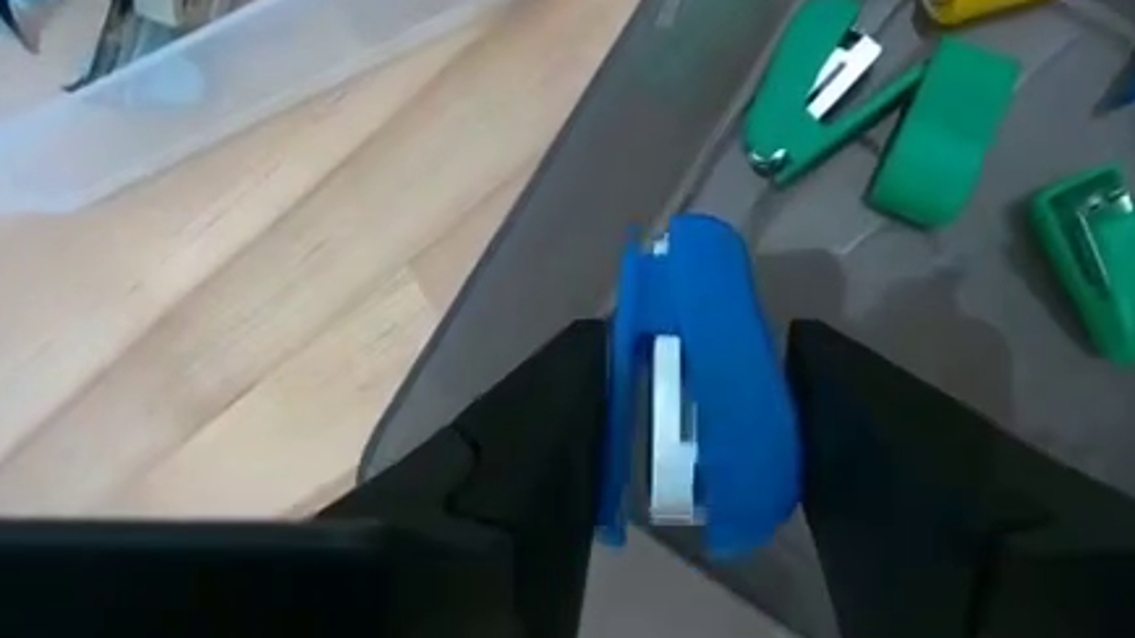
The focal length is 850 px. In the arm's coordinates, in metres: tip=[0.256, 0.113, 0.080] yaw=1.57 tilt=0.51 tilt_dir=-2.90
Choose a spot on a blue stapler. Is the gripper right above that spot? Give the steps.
Blue stapler: pixel (691, 383)
Where the gripper would land: (692, 358)
Error right in the image ≈ 0.000 m
Error up in the image ≈ -0.002 m
Image right, in the arm's axes = (cos(yaw), sin(yaw)) = (cos(1.57), sin(1.57)) = (0.001, 1.000)
Image up, in the arm's axes = (-sin(yaw), cos(yaw)) = (-1.000, 0.001)
Move = error right × image right + error up × image up = 0.000 × (0.001, 1.000) + (-0.002) × (-1.000, 0.001) = (0.002, 0.000) m
New position = tip + move = (0.256, 0.113) + (0.002, 0.000) = (0.258, 0.113) m
Distance to move = √(0.002² + 0.000²) = 0.002 m
Lined up (within 0.02 m)? 0.002 < 0.02, so yes
